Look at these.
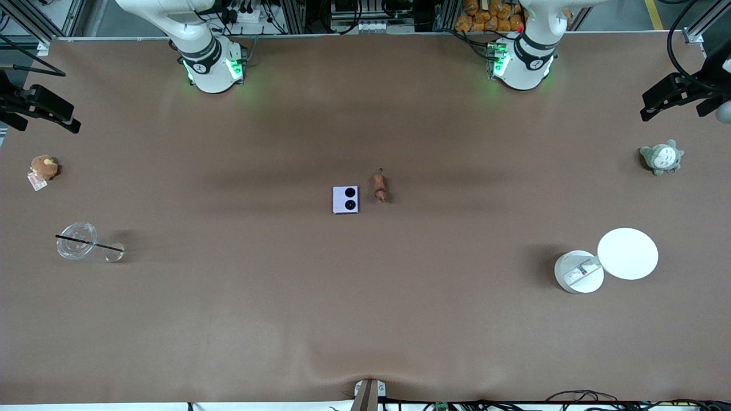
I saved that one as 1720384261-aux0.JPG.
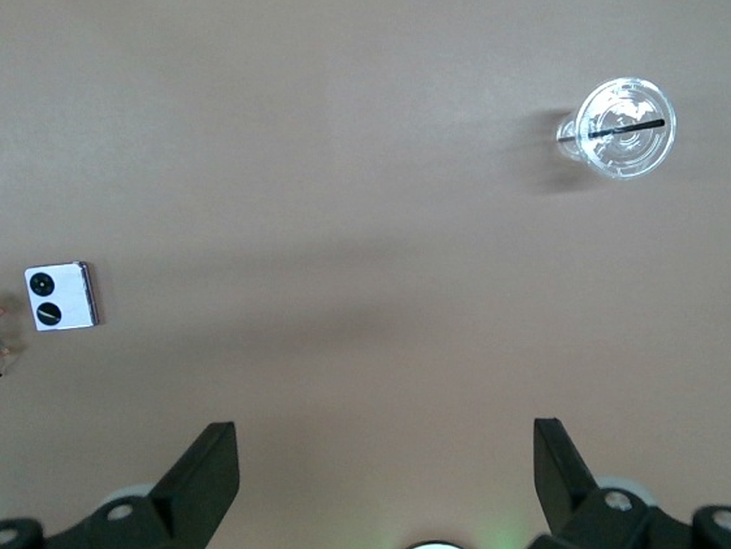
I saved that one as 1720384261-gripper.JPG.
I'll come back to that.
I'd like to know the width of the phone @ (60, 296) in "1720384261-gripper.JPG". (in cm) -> 7.9 cm
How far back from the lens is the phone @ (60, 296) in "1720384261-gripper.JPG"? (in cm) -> 64.3 cm
